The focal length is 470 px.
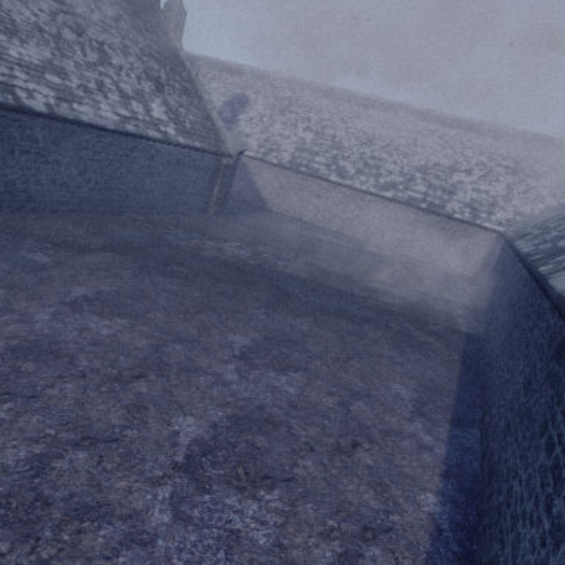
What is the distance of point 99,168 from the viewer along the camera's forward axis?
15706 millimetres

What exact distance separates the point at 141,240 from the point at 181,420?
941cm

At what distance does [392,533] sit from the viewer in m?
5.18

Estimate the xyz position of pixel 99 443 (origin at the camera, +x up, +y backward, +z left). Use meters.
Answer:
(-1.86, -5.23, 2.11)

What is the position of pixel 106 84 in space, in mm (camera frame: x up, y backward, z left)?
(6668, -16341, 6005)

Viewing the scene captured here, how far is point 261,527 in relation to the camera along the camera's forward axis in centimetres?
471

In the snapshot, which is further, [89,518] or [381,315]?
[381,315]

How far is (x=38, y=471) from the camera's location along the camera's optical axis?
4577 millimetres

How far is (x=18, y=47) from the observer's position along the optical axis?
1338 centimetres

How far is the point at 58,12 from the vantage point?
625 inches

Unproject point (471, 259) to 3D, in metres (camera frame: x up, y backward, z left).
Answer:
(1.22, -27.62, -10.86)

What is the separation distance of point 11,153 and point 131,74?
23.5ft

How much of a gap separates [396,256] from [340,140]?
32.8 feet

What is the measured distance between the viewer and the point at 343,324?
12115 millimetres

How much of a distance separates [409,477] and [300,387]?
2.36m

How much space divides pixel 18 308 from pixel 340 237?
21.8 meters

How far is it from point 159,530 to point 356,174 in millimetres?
28004

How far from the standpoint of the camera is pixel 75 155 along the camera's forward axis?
48.1ft

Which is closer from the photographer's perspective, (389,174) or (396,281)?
(396,281)

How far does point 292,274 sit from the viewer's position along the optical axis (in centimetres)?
1577

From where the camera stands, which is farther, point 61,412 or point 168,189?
point 168,189

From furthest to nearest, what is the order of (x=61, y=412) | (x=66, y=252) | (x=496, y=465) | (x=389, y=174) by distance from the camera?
(x=389, y=174), (x=66, y=252), (x=496, y=465), (x=61, y=412)

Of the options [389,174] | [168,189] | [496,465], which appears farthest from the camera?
[389,174]
